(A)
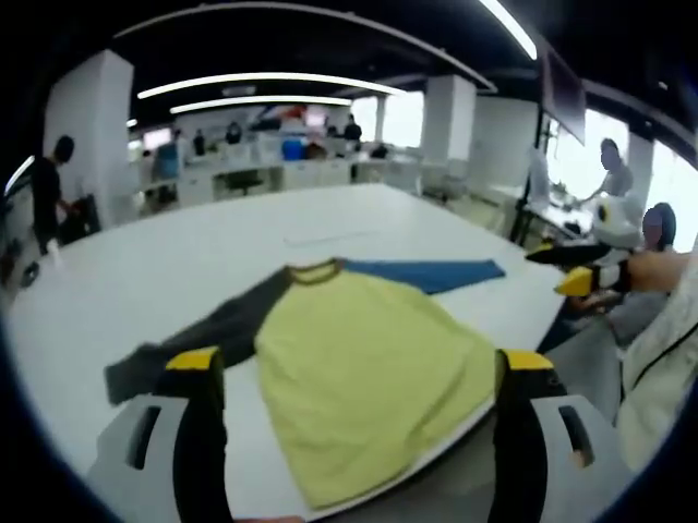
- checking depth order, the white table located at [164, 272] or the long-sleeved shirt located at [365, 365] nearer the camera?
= long-sleeved shirt
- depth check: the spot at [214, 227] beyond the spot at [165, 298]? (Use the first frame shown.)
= Yes.
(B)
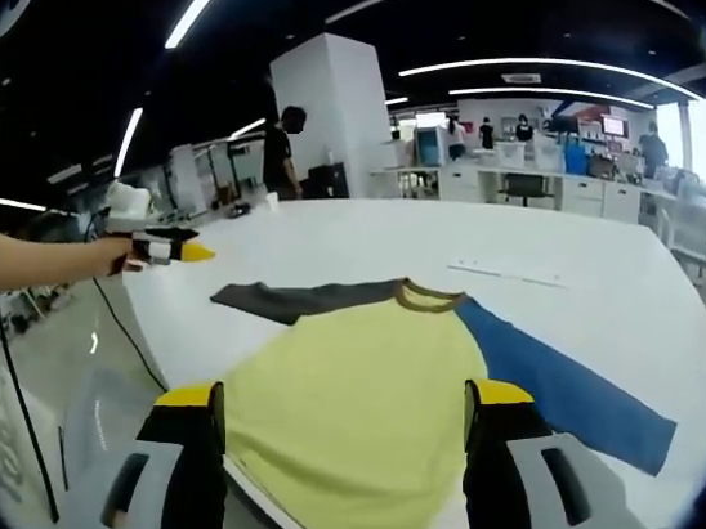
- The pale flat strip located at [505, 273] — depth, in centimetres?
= 52.6
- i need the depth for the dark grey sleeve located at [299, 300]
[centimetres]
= 55.6
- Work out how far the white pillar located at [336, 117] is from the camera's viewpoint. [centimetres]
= 276.4
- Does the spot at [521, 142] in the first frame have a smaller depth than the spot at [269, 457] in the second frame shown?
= No.
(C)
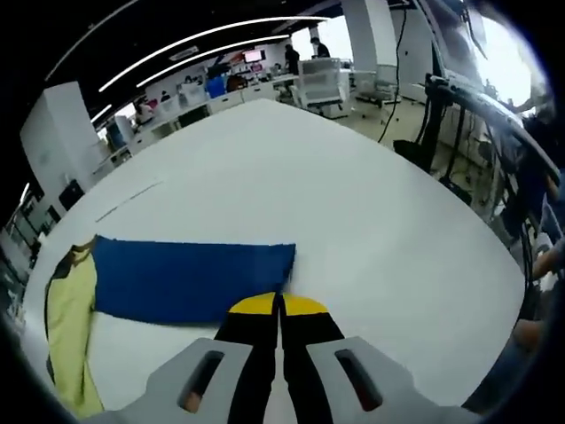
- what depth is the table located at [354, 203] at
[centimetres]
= 20.6
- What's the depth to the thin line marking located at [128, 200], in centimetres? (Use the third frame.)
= 37.4
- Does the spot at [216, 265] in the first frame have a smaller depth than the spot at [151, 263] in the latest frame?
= No.
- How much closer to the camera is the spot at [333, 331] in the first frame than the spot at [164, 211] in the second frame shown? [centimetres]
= 482.6
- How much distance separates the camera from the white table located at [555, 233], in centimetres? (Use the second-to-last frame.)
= 66.4
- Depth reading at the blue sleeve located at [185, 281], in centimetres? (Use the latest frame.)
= 17.2
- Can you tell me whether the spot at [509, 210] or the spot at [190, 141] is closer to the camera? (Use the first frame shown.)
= spot at [509, 210]
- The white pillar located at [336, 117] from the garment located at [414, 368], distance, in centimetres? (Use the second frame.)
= 302.7
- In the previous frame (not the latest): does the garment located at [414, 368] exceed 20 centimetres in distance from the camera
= Yes.
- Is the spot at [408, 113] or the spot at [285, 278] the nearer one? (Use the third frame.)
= spot at [285, 278]
